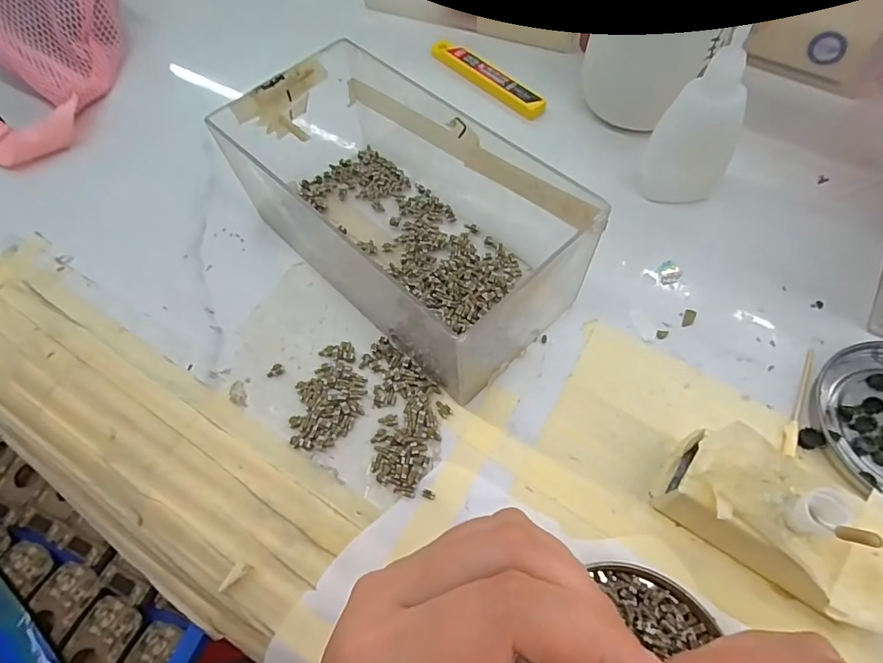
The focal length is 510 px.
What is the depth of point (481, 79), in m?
0.350
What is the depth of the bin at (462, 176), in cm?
26.6
